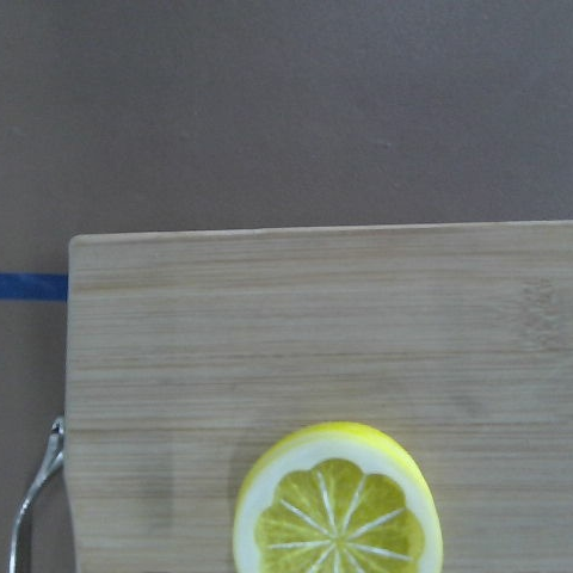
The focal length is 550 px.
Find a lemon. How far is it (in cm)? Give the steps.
Location: (334, 500)
Opposite edges: (239, 497), (431, 497)
Size in pixels = 431 - 239 = 192 px
Real size ≈ 5.6 cm
Depth = focal length * real size / size in pixels = 550 * 5.6 / 192 = 16.0 cm
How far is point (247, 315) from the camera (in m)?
0.184
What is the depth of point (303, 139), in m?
0.208
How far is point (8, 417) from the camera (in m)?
0.204
